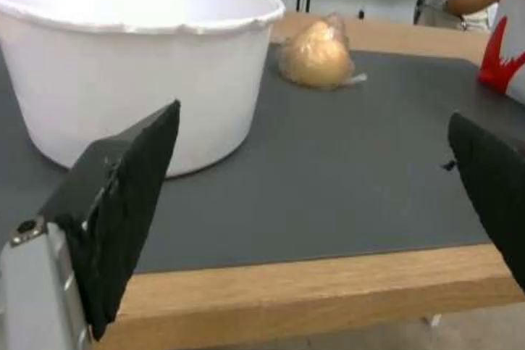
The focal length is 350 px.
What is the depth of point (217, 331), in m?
0.214
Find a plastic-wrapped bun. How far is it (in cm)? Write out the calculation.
Location: (313, 58)
Edge pixels: (279, 65), (347, 47)
Size in pixels = √((347 - 279)² + (65 - 47)²) = 70 px
True size ≈ 8.9 cm
Depth = focal length × true size / size in pixels = 350 × 8.9 / 70 = 44.5 cm
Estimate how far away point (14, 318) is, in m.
0.063
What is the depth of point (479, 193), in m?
0.113
